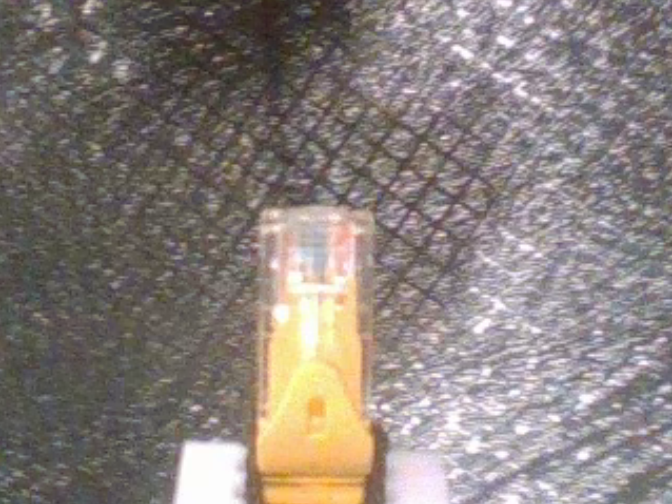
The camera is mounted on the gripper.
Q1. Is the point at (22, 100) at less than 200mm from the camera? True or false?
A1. False.

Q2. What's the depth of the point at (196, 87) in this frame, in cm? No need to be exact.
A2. Approximately 36cm.

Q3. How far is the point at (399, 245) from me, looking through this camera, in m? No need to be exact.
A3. It's roughly 0.37m from the lens.

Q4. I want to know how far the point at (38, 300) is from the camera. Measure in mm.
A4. It's about 372mm away.

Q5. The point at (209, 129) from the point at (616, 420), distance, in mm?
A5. 144mm or so.

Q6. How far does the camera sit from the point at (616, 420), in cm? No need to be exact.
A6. Maybe 37cm.

